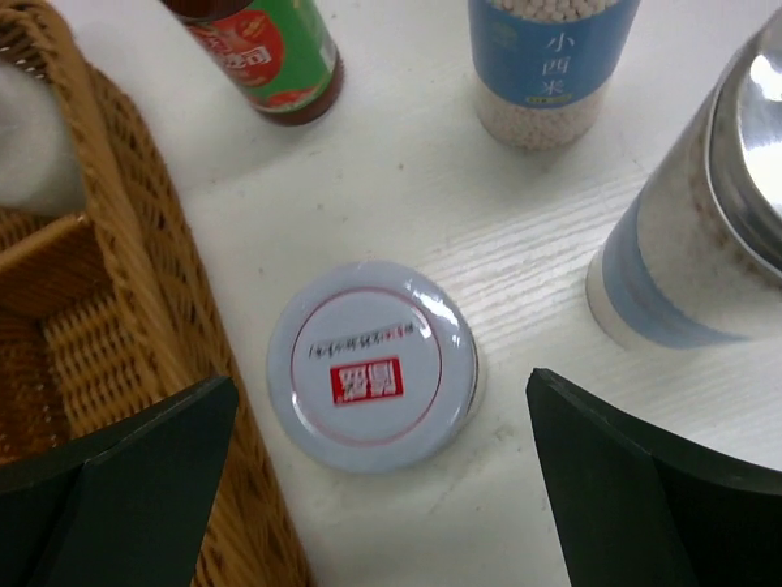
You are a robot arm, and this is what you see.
[INFO] the jar at 274,46 along-axis offset from the jaw tips: 139 millimetres
[INFO] the jar at 274,46 left/right of gripper: left
